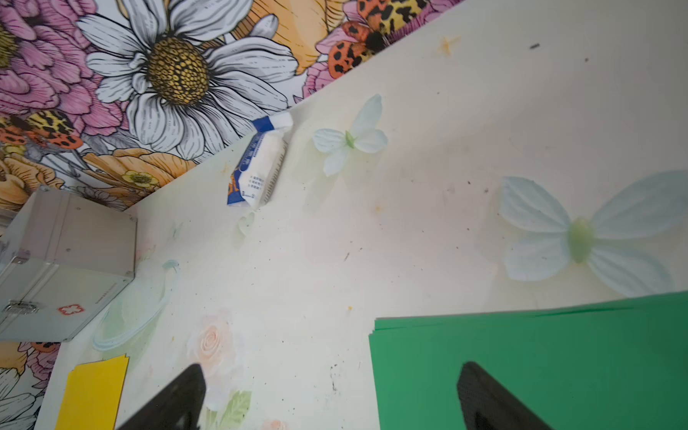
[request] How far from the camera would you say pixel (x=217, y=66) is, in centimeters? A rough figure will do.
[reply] 37 cm.
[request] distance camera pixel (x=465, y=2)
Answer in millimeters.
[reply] 323 mm.
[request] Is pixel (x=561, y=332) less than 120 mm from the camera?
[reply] No.
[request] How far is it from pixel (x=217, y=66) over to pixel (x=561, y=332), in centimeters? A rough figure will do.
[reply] 47 cm.
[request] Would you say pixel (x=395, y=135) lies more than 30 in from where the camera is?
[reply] No.
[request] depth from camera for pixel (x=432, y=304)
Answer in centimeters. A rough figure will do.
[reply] 22 cm.
